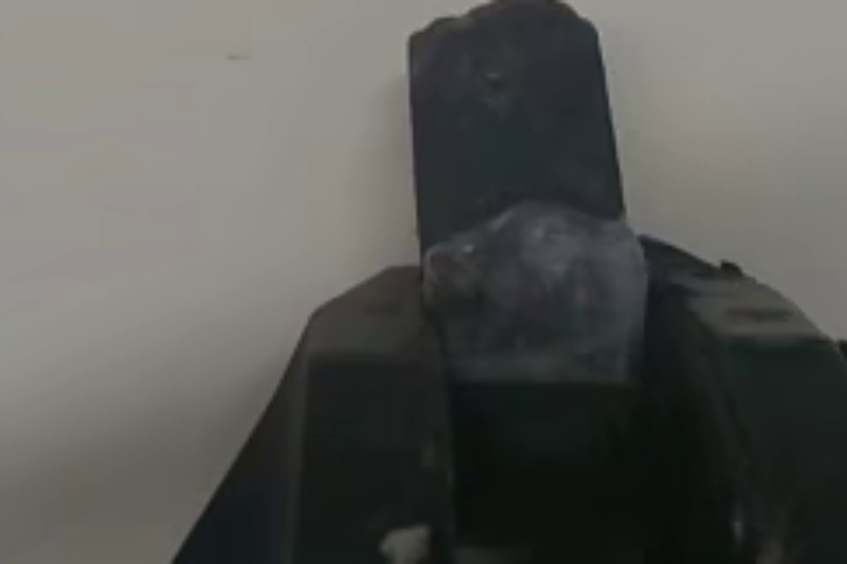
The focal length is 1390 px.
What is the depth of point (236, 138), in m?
0.120
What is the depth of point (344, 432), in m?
0.072
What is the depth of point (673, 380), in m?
0.080
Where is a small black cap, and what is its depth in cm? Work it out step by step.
Location: (516, 124)
Edge pixels: (415, 131), (608, 99)
Apparent size = √((608 - 415)² + (131 - 99)²) = 196 px
True size ≈ 1.4 cm
Distance = focal length × true size / apparent size = 1390 × 1.4 / 196 = 9.9 cm
